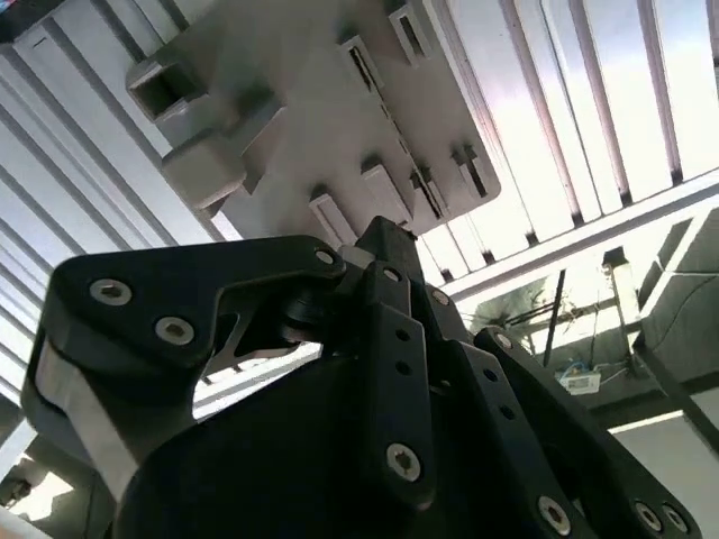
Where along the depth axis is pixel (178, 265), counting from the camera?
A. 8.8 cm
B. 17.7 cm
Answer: A
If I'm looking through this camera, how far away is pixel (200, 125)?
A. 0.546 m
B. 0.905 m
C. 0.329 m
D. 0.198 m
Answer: C
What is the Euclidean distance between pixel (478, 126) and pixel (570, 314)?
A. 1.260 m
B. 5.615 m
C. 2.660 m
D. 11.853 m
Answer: A
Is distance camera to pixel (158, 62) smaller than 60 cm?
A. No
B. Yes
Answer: B
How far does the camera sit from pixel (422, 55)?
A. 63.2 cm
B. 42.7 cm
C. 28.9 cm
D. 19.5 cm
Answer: C
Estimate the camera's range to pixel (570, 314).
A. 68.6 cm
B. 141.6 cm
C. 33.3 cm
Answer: B
